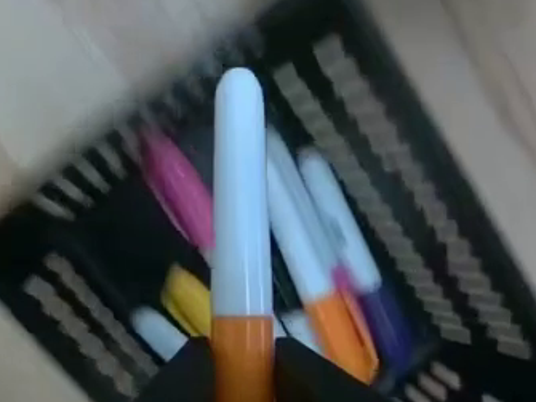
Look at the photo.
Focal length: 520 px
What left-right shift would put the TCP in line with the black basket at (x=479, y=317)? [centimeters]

8.3cm right

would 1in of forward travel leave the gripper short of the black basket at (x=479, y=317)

yes

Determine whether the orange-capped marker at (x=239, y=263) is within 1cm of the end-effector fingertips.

no

